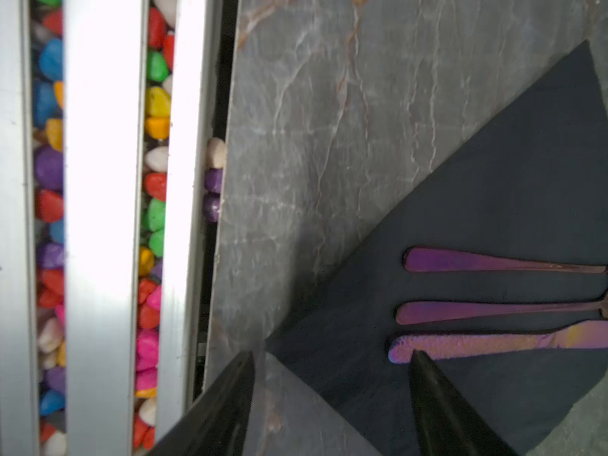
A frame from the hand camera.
Of the napkin near (514, 177) and the knife near (514, 341), the more remote from the camera is the knife.
The range from the camera to point (148, 199) is 0.104 metres.
Of the two, point (444, 367) and point (312, 110), the farther is point (444, 367).
The depth of point (337, 160) is 0.103 metres.
Straight-line distance, the napkin near (514, 177) to point (312, 110): 0.107 metres.
As the crow flies, the knife near (514, 341) to point (576, 138) is 0.112 metres.
Of point (576, 138) and point (191, 122), the one farther from the camera is point (576, 138).
From where the picture was taken, point (217, 65) is about 0.093 metres away.
